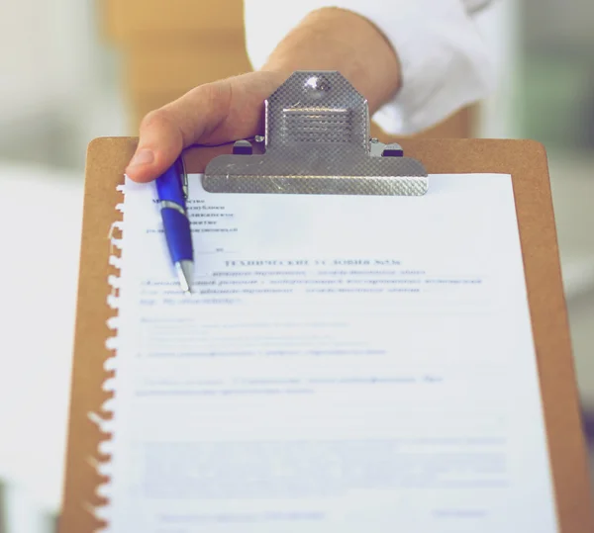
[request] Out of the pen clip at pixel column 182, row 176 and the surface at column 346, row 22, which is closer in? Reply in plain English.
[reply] Comparing how far the pen clip at pixel column 182, row 176 and the surface at column 346, row 22 are from the camera, the nearer is the pen clip at pixel column 182, row 176.
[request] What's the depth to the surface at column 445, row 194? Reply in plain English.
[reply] The range from the camera to the surface at column 445, row 194 is 65.3 centimeters.
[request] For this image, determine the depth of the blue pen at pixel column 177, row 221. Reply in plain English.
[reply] The blue pen at pixel column 177, row 221 is at a depth of 62.5 centimeters.
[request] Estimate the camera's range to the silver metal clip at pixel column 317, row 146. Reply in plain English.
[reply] The scene depth at the silver metal clip at pixel column 317, row 146 is 66.6 centimeters.
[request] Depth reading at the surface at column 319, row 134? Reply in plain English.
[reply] From the lens, the surface at column 319, row 134 is about 66.7 centimeters away.
